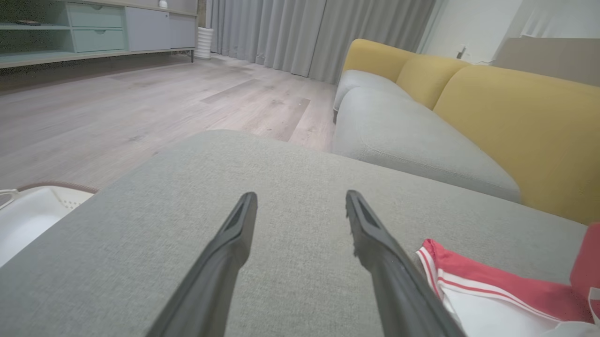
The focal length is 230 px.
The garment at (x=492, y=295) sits 0.225m from the camera.
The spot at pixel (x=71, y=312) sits 0.167m from the camera.
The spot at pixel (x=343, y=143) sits 0.873m from the camera.
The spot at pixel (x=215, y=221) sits 0.262m from the camera.
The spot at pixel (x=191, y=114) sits 1.414m from the camera.
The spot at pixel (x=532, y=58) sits 1.207m from the camera.
